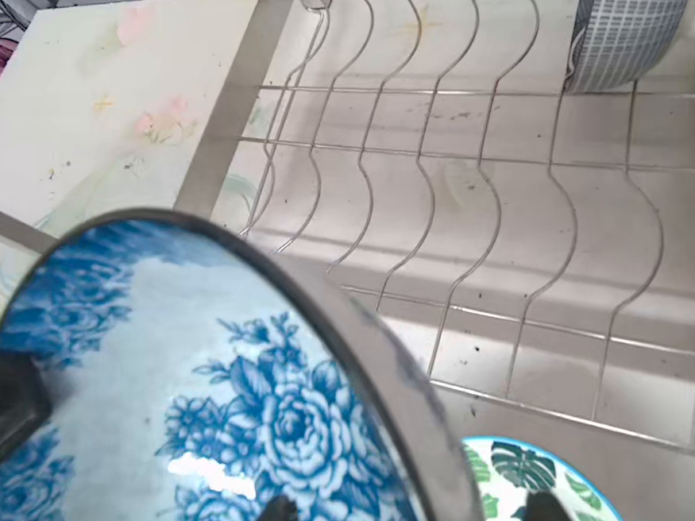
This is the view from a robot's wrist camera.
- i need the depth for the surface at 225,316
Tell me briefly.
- The z-distance from the camera to the surface at 225,316 is 12.4 cm.
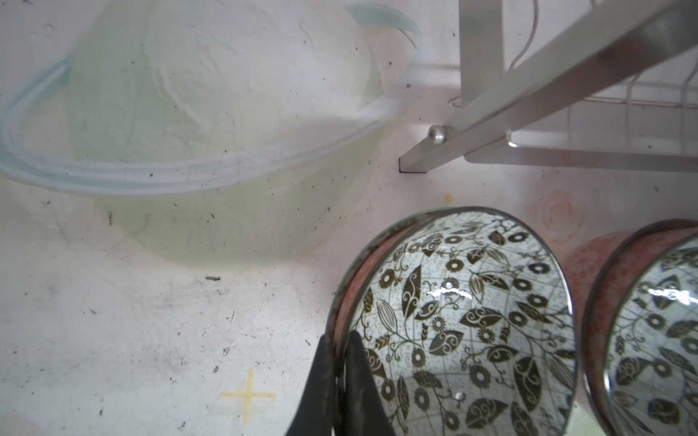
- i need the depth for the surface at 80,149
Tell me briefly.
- The z-distance from the camera to the surface at 80,149 is 14.9 cm.
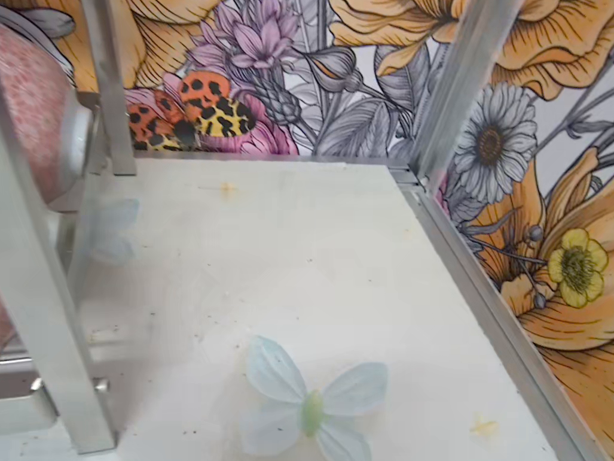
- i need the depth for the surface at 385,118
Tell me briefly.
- The z-distance from the camera to the surface at 385,118 is 53.2 cm.
